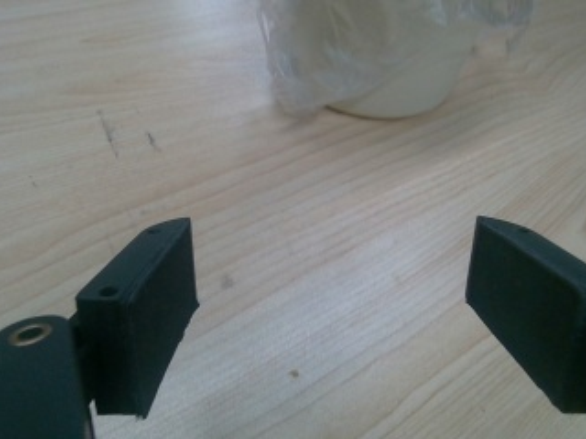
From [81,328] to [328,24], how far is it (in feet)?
0.64

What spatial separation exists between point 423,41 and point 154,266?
0.19m

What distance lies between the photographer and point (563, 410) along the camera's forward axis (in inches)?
2.82

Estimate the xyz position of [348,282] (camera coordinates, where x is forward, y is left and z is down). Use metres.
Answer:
(0.183, -0.026, 0.029)

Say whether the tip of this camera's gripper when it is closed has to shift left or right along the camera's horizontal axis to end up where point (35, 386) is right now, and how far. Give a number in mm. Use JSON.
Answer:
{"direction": "left", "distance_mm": 44}

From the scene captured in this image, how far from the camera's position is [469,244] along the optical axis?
0.20 meters

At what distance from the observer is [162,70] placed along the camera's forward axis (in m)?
0.26

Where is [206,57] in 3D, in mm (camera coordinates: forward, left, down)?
(277, 61, -114)

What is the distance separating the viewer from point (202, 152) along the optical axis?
0.22 metres

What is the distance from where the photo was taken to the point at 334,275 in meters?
0.18

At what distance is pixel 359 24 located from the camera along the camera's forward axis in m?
0.20

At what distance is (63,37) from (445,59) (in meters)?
0.25

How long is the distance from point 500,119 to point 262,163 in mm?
172

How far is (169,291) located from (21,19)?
305 millimetres

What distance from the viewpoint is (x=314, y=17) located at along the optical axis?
0.21 metres

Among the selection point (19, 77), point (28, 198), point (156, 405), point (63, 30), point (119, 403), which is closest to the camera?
point (119, 403)

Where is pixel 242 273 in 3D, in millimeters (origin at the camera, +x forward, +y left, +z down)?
(179, 23, 24)

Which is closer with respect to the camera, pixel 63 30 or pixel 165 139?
pixel 165 139

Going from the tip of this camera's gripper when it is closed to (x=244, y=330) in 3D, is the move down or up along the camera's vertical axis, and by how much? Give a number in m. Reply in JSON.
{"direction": "down", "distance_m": 0.039}

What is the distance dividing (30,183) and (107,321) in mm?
168

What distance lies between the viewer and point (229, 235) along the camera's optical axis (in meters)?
0.19

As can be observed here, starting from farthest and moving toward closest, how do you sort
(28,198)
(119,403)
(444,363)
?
(28,198) → (444,363) → (119,403)

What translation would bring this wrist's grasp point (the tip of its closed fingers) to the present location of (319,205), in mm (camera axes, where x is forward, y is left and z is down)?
(96, -4, -14)

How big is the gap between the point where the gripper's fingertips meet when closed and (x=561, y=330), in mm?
58

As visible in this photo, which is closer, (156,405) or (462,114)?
(156,405)

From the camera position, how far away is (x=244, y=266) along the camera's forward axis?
7.17 inches

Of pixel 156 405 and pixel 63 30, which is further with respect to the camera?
pixel 63 30
